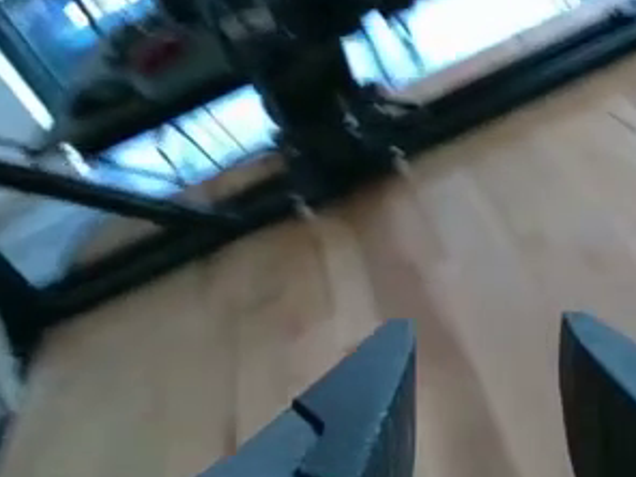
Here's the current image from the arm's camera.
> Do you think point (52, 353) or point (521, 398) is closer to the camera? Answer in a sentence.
Point (521, 398) is in front.
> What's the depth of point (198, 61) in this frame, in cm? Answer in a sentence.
The camera is 106 cm from point (198, 61).
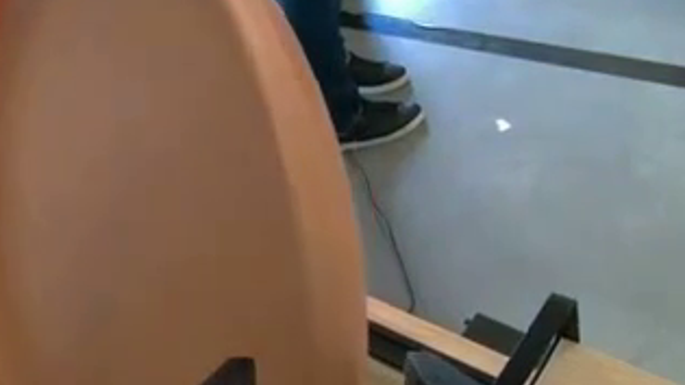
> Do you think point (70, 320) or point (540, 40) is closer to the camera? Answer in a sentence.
Point (70, 320) is in front.
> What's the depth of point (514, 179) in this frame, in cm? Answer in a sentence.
The camera is 174 cm from point (514, 179).
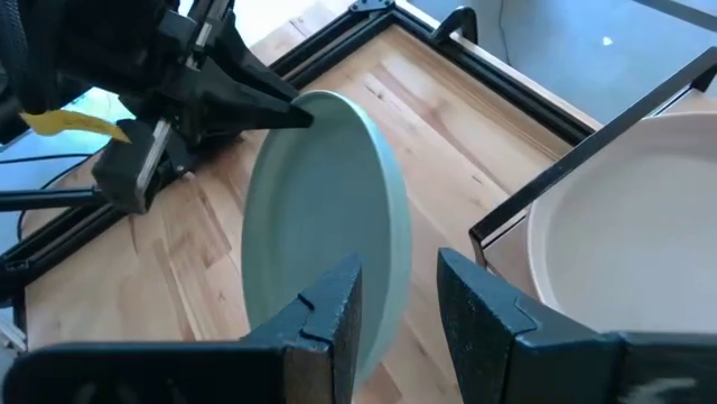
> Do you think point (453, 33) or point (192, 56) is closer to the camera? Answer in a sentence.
Point (192, 56) is in front.
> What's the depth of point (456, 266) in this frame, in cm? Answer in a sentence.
The camera is 9 cm from point (456, 266).
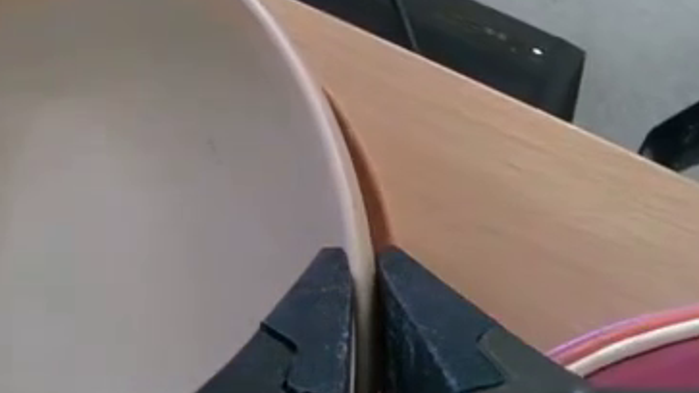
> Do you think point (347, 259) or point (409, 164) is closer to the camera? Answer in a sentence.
Point (347, 259) is in front.
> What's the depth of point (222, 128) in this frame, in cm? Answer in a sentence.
The camera is 13 cm from point (222, 128).
